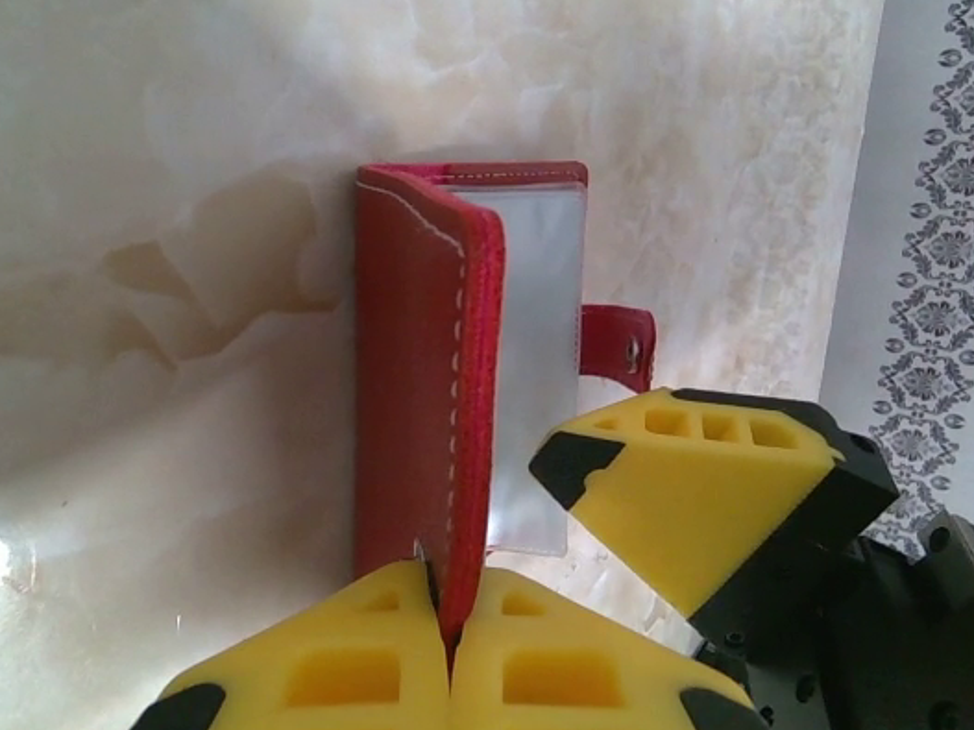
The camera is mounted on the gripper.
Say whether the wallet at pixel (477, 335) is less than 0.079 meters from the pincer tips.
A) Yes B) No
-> A)
